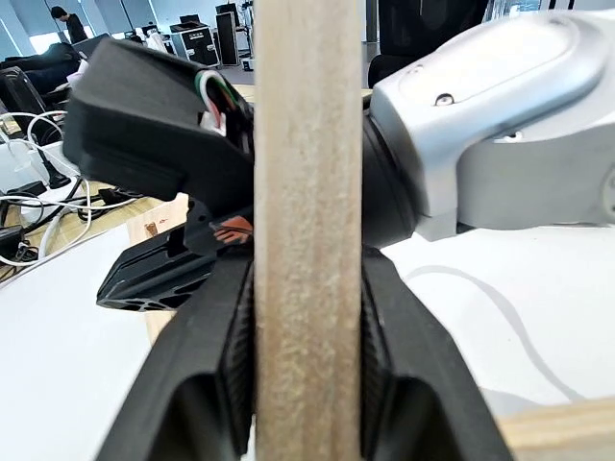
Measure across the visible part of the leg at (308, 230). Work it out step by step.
True span ≈ 2.4 cm
Edges: (255, 230), (360, 230)
Span in the image = 360 - 255 = 105 px
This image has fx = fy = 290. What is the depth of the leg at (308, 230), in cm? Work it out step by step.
Depth = focal length · true span / span in the image = 290 · 2.4 / 105 = 6.6 cm
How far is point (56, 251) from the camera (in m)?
0.433
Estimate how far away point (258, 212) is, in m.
0.066
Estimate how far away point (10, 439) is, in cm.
22.1
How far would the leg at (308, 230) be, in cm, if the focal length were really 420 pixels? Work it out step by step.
Depth = focal length · true span / span in the image = 420 · 2.4 / 105 = 9.6 cm
